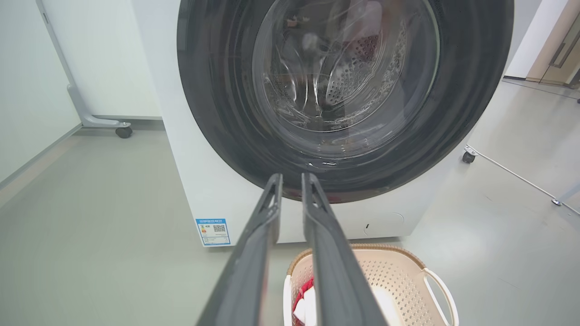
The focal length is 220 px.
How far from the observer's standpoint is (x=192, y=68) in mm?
308

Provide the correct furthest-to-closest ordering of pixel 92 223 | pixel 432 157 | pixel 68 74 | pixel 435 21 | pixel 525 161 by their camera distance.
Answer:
pixel 525 161 → pixel 68 74 → pixel 92 223 → pixel 432 157 → pixel 435 21

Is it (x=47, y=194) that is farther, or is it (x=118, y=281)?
(x=47, y=194)

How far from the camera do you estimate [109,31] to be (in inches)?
31.05

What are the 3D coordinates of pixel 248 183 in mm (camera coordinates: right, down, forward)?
(-87, 20, 463)

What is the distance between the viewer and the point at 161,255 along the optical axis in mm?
577

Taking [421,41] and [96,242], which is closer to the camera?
[421,41]

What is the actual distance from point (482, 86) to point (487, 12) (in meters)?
0.114

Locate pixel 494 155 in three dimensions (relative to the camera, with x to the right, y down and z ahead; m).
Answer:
(1.232, -0.111, 1.289)

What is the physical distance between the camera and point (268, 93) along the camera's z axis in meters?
0.371

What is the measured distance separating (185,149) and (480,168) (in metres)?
1.440

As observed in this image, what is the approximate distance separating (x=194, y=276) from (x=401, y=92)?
62.0 centimetres

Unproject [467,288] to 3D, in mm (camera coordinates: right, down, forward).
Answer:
(506, 331, 608)

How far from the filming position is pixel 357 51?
1.200 ft

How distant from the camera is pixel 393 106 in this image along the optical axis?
419 millimetres

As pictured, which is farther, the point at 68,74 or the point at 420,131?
the point at 68,74

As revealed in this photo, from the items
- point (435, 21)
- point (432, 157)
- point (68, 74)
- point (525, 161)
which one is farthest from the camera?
point (525, 161)

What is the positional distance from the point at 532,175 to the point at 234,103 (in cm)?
164.2

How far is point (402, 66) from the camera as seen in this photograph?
375 mm

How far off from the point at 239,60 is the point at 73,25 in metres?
0.957

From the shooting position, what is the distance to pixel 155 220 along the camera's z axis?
0.665m

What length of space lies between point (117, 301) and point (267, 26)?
0.632 m

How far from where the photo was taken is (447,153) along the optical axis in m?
0.435
